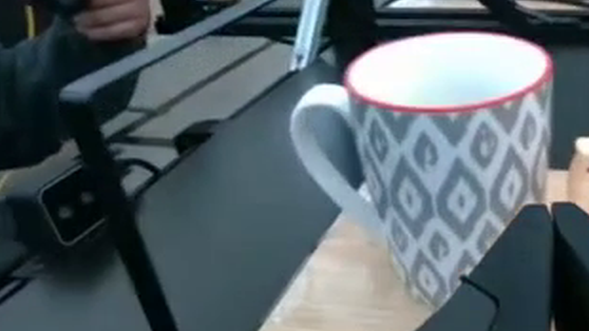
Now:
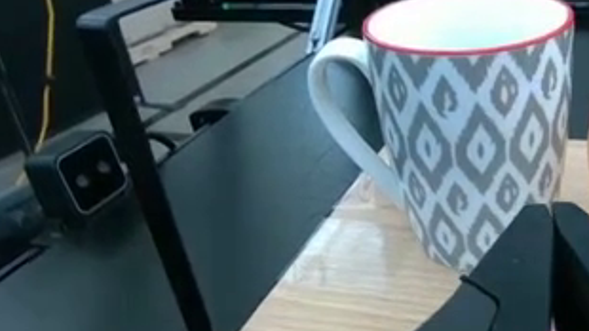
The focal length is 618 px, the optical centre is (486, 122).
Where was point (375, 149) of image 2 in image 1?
[357, 189]
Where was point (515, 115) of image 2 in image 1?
[495, 167]
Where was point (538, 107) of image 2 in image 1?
[517, 158]
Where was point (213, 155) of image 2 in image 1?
[195, 182]
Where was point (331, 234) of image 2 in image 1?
[317, 268]
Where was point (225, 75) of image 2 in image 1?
[206, 80]
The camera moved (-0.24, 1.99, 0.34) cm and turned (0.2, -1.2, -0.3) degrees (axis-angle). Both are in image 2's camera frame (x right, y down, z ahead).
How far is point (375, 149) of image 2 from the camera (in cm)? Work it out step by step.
Match in image 1: (357, 189)
Lens distortion: small
Corrected for the turn = (357, 189) rotated by (-0.2, 1.2, 0.3) degrees = (370, 190)
Parallax in y = 190 - 149 = 41 px
Pixels from centre = 190 - 122 = 68 px
Depth = (focal length · move down - pixels from centre · move ahead) / parallax = (618 · 1.99 - 68 · 0.34) / 41 = (1229.82 - 23.12) / 41 = 1206.7 / 41 = 29.4 cm
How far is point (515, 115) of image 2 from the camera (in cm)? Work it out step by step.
Match in image 1: (495, 167)
Lens distortion: small
Corrected for the turn = (495, 167) rotated by (-0.2, 1.2, 0.3) degrees = (508, 169)
Parallax in y = 169 - 115 = 54 px
Pixels from centre = 169 - 122 = 47 px
Depth = (focal length · move down - pixels from centre · move ahead) / parallax = (618 · 1.99 - 47 · 0.34) / 54 = (1229.82 - 15.98) / 54 = 1213.84 / 54 = 22.5 cm
